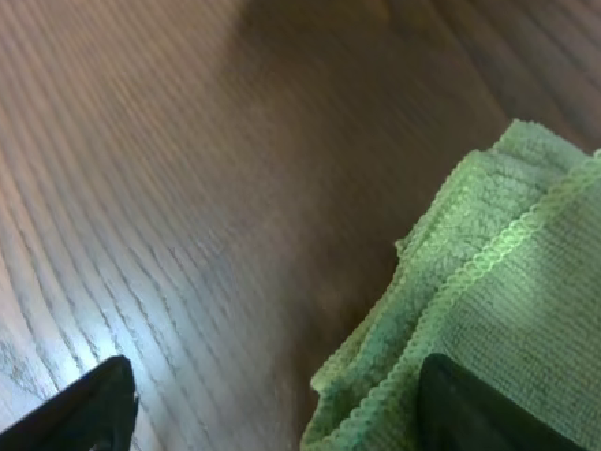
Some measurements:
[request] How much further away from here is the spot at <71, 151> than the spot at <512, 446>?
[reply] Roughly 10.8 centimeters.
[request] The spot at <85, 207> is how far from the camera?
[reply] Roughly 16.4 centimeters.
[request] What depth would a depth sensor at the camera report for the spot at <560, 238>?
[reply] Roughly 10.8 centimeters.
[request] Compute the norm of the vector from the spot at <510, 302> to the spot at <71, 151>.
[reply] Roughly 16.2 centimeters.
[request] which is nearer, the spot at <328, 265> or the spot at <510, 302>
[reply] The spot at <510, 302>.
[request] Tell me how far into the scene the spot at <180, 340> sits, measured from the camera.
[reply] Roughly 15.0 centimeters.
